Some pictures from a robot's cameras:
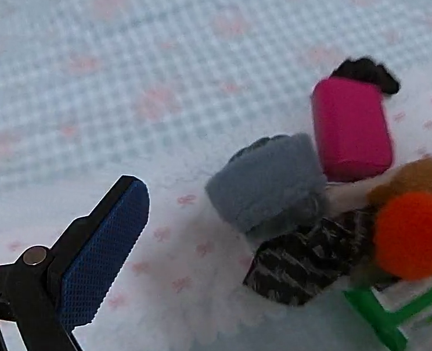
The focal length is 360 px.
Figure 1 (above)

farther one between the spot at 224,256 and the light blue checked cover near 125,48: the light blue checked cover near 125,48
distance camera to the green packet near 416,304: 23.9 cm
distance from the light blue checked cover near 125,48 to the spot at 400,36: 35.8 cm
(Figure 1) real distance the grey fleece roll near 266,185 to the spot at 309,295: 9.1 cm
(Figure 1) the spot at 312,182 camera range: 26.5 cm
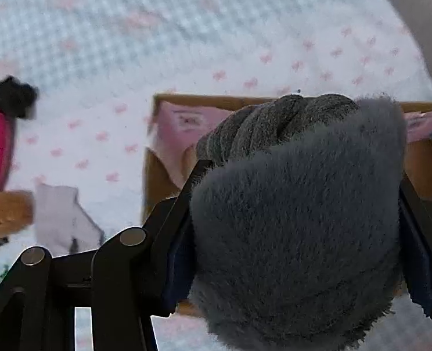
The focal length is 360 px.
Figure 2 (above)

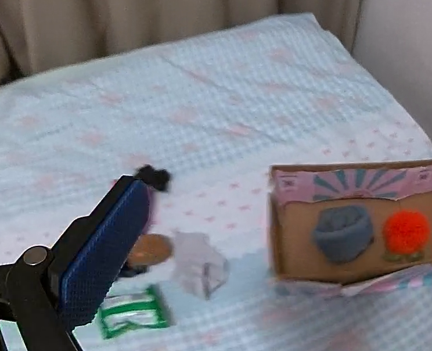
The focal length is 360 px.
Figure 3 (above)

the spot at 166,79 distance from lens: 76.4 cm
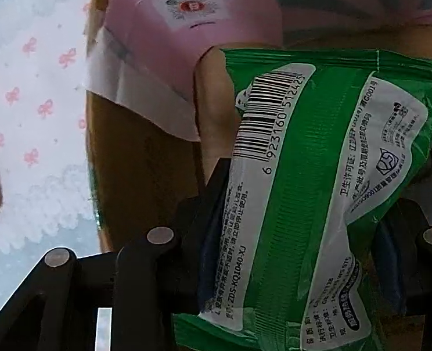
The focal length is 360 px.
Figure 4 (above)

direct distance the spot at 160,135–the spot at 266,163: 8.3 cm
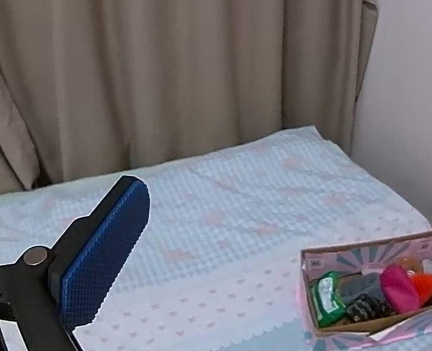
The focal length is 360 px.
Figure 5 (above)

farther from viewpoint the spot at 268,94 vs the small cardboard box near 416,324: the spot at 268,94
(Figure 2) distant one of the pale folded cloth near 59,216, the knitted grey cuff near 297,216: the pale folded cloth
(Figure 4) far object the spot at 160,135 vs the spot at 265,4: the spot at 160,135
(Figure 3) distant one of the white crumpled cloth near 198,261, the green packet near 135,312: the white crumpled cloth
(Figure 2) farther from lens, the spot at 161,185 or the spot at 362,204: the spot at 161,185
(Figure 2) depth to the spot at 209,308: 9.1 cm
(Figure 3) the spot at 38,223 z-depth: 62.7 cm
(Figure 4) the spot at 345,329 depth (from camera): 8.7 cm
